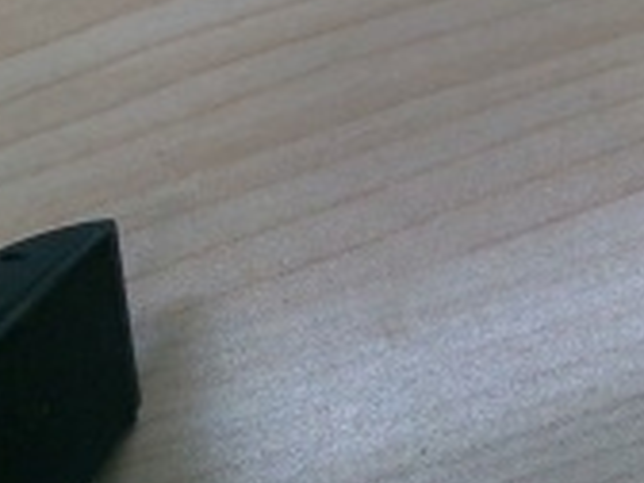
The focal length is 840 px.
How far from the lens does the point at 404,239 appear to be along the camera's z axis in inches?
4.60

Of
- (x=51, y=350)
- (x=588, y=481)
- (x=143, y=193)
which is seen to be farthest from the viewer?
(x=143, y=193)

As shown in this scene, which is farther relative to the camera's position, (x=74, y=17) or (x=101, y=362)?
(x=74, y=17)

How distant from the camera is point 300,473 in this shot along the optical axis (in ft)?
0.351

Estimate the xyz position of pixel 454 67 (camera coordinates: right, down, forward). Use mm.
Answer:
(21, -27, 127)

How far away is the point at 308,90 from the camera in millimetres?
129

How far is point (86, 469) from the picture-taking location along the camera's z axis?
87mm

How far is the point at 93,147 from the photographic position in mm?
130

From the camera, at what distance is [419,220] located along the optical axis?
11.8 cm

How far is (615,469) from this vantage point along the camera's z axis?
101mm

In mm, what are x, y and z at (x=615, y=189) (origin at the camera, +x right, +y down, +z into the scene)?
(42, -7, 115)

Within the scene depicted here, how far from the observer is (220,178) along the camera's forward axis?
0.409 ft

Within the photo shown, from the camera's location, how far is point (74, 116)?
132 mm

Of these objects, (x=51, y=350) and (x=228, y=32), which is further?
(x=228, y=32)

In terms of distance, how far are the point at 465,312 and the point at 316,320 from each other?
0.020 m

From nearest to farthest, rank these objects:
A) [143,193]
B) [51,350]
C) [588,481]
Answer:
[51,350], [588,481], [143,193]

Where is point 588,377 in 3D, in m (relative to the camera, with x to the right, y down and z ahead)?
(0.035, 0.018, 0.106)

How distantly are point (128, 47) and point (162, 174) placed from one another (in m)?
0.024

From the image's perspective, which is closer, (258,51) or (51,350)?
(51,350)

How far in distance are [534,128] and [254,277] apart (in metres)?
0.046

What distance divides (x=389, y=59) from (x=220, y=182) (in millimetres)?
32

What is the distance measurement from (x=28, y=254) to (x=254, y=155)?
0.151 feet

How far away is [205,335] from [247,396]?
0.010 meters
